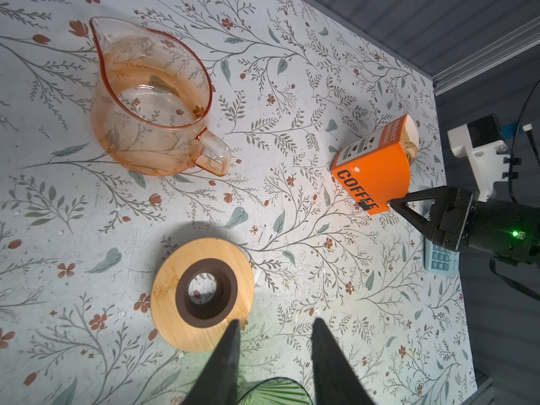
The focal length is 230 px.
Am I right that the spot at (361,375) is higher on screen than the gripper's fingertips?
No.
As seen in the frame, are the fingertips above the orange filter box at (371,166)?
No.
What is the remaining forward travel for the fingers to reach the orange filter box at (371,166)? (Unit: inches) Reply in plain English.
The along-axis distance from the fingertips to the orange filter box works out to 9.6 in.
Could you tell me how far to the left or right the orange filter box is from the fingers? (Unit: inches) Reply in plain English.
With respect to the gripper tips, the lateral displacement of the orange filter box is 5.4 in right.
